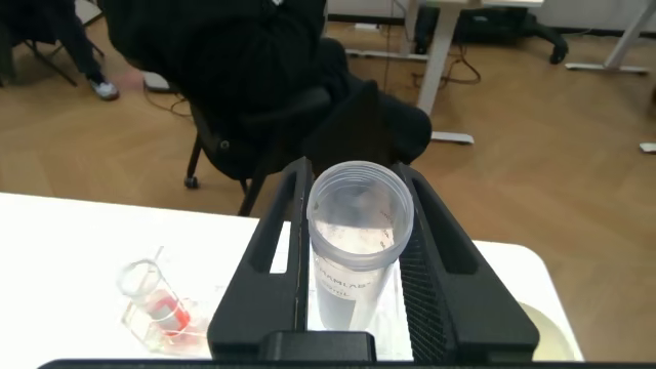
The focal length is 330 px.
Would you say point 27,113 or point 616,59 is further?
point 616,59

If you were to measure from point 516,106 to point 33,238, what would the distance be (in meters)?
2.25

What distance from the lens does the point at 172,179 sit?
59.04 inches

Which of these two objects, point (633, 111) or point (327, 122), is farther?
point (633, 111)

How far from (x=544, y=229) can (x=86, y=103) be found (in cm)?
243.7

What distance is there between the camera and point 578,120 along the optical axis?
1891 mm

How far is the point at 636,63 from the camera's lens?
242.4 cm

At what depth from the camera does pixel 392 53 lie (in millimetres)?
2463

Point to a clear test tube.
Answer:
(357,241)

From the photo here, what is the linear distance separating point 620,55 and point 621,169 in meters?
1.14

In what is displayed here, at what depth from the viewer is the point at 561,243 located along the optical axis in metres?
1.30

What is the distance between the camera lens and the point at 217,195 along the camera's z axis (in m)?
1.45

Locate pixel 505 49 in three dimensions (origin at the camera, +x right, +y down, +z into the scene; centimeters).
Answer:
(138.7, -106.6, 253.7)

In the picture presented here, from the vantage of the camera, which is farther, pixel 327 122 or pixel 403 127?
pixel 403 127

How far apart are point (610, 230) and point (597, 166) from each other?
42.4 cm

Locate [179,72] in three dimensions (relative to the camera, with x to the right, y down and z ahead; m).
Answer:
(-0.288, -0.229, 0.654)

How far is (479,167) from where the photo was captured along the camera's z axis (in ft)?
5.24

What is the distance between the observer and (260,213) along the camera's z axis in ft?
4.52
